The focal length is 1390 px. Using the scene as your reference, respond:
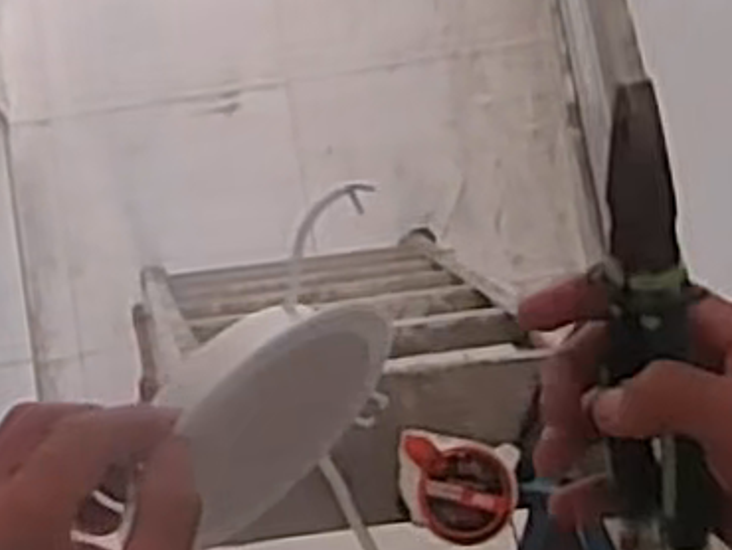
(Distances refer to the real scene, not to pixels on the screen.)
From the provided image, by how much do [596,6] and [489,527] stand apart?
6.526 feet

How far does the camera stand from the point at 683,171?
213.1 cm

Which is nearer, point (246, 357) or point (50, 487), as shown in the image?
point (50, 487)

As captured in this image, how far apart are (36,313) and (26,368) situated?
0.364 ft

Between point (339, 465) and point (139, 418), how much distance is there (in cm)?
38.5

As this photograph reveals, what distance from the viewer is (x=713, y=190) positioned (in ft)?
6.77

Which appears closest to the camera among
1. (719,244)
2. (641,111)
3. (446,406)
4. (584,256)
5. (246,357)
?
(641,111)

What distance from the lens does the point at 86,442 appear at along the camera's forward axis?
46.9cm

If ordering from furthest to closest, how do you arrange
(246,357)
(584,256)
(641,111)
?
(584,256)
(246,357)
(641,111)

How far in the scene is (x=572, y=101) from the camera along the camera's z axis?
273.1 cm

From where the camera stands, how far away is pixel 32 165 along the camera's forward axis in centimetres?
277.8

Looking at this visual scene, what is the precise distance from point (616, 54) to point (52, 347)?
47.71 inches

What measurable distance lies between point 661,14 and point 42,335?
4.336 ft

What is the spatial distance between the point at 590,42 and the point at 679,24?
0.59 m

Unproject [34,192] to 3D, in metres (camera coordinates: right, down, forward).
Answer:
(-0.655, -0.162, 2.771)

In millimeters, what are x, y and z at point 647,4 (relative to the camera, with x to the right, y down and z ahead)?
(465, -445, 2279)

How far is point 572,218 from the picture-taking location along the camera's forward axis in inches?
106.03

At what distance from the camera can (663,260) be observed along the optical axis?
0.47 metres

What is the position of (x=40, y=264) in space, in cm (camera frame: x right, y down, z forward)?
(-64.0, -2.1, 275.4)

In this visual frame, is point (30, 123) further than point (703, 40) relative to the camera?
Yes

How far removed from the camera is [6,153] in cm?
275.5

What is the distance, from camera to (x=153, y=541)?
47.8 cm
